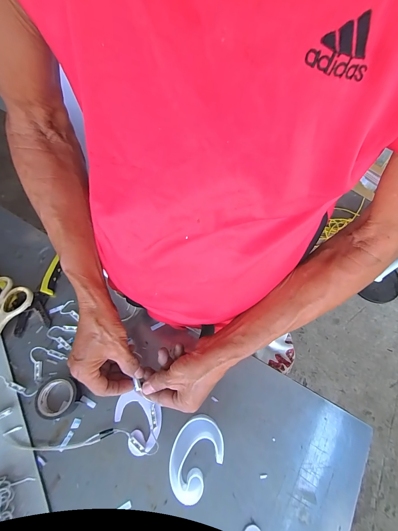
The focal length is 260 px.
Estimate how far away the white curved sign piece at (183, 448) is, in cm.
34.7
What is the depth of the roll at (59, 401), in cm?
37.6
